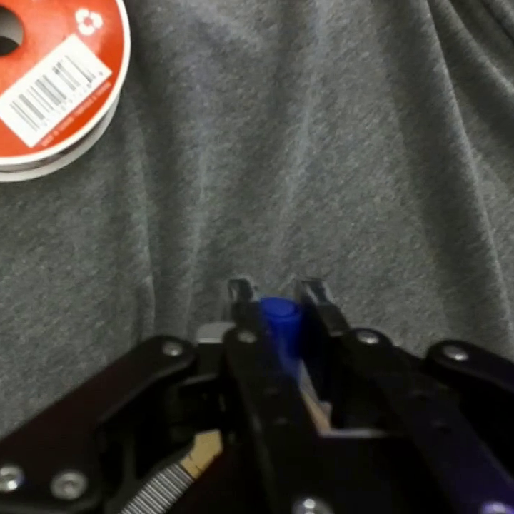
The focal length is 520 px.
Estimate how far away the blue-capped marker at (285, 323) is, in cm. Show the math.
Physical span ~ 2.1 cm
Opposite edges: (277, 297), (298, 364)
Apparent span = sqrt((298 - 277)**2 + (364 - 297)**2) = 70 px
Distance from the camera = focal length * physical span / apparent span = 520 * 2.1 / 70 = 15.6 cm
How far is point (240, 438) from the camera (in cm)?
9.4
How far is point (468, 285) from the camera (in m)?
0.24
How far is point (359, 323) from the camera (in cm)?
24.0
